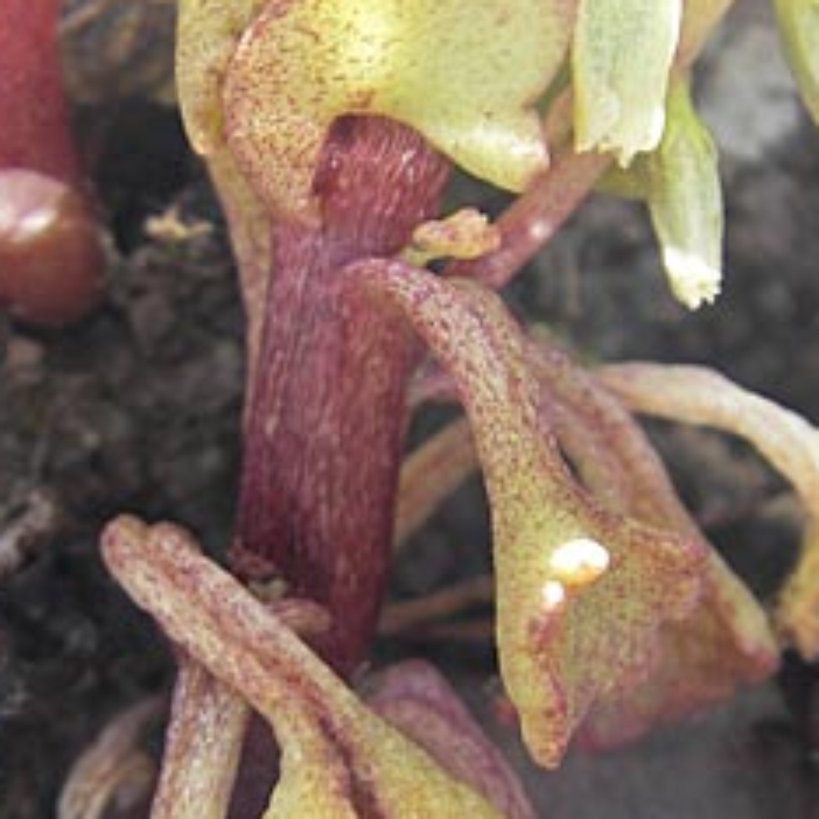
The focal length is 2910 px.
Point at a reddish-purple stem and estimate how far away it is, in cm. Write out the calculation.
Position in the image: (334, 386)
Edges: (320, 645), (369, 120)
Span in the image = sqrt((369 - 320)^2 + (645 - 120)^2) = 527 px
Physical span: about 1.7 cm
Depth = focal length * physical span / span in the image = 2910 * 1.7 / 527 = 9.4 cm
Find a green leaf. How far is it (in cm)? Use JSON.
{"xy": [407, 15], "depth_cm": 8.8}
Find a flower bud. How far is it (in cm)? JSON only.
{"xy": [628, 26], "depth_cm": 8.9}
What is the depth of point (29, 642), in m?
0.10
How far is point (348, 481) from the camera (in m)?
0.10
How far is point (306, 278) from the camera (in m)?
0.10
